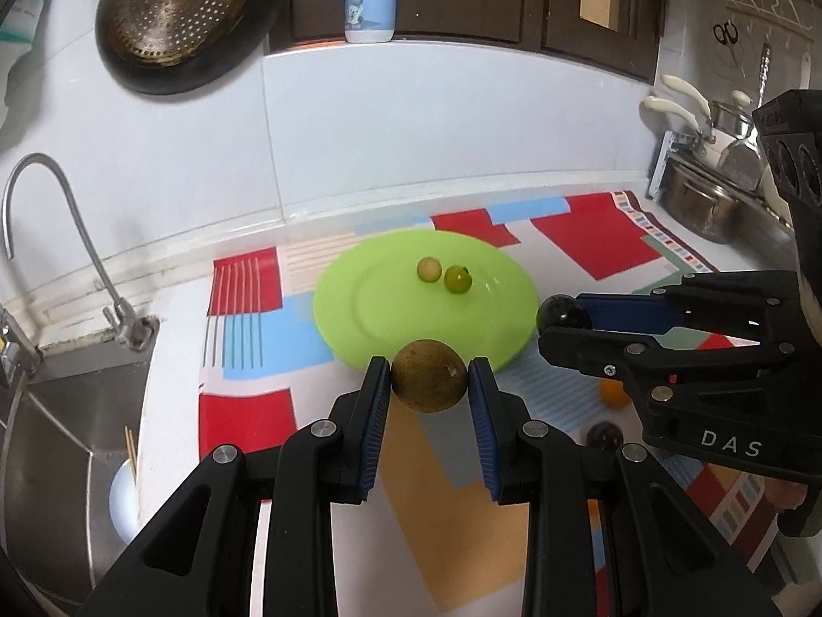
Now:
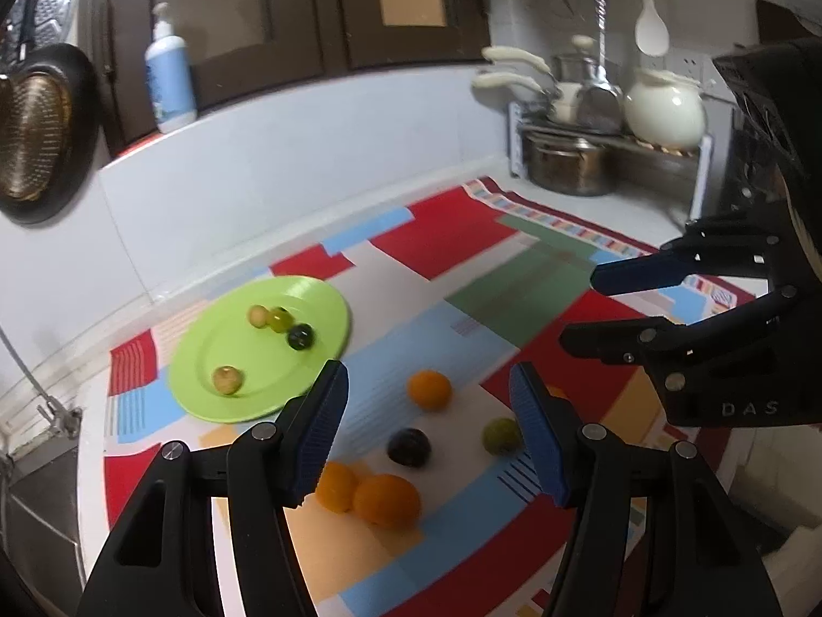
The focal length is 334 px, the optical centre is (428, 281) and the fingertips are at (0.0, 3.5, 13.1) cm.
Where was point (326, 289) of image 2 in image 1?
[507, 261]
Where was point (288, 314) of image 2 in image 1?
[469, 276]
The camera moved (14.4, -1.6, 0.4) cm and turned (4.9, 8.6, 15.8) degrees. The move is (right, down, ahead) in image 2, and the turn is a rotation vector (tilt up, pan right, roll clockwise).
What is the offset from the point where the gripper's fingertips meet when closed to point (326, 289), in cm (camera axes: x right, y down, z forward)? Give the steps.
Same point in image 1: (507, 261)
Lens distortion: small
Without the rotation = (507, 261) rotated by (-4.9, -8.6, -15.8) degrees = (452, 276)
Disparity in x = 452 - 326 = 126 px
Pixels from centre = 452 - 428 = 24 px
Depth = (focal length * move right - pixels from centre * move ahead) / disparity = (334 * 14.4 - 24 * 0.4) / 126 = (4809.6 - 9.6) / 126 = 4800 / 126 = 38.1 cm
Right of the camera ≈ -12.0 cm
Down from the camera ≈ 0.9 cm
Offset = (right, down, depth) - fingertips = (-12.0, 0.9, 38.1) - (0.0, 3.5, 13.1) = (-12.0, -2.6, 25.0) cm
Between the fingers? no
